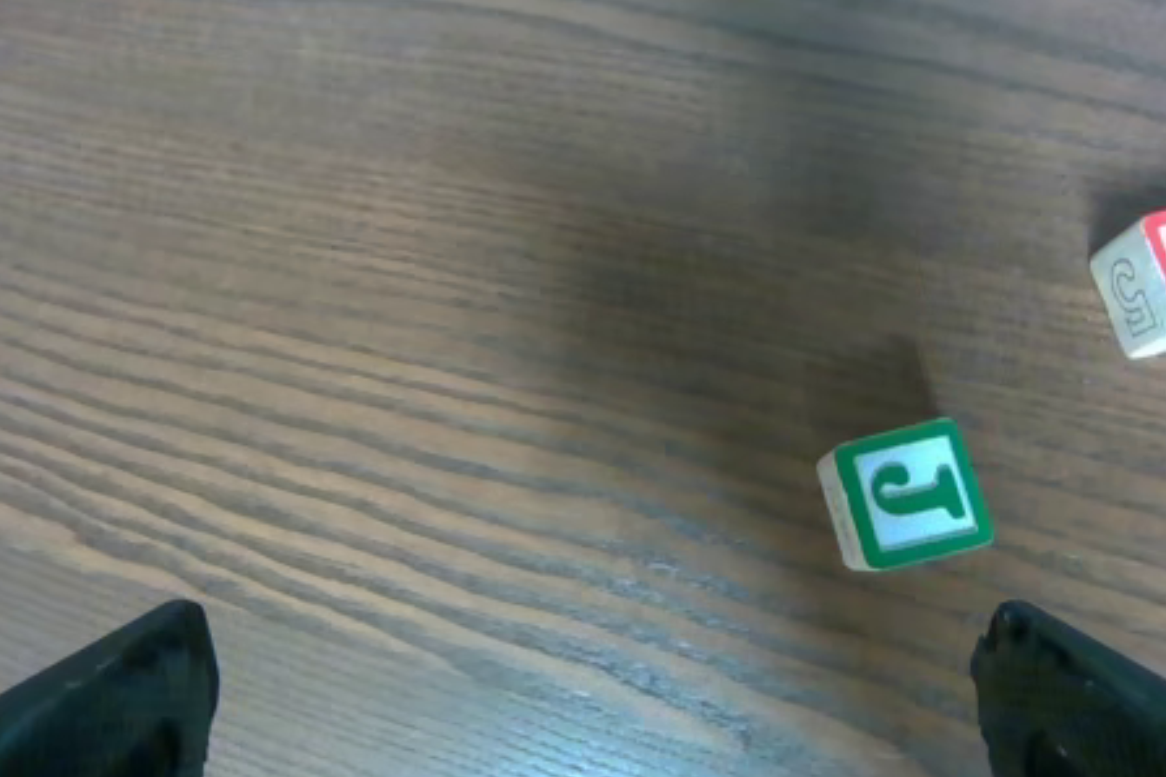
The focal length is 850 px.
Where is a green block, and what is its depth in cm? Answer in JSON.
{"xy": [898, 478], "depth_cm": 19.7}
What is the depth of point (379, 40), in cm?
27.7
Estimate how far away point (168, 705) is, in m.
0.09
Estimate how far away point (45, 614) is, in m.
0.25
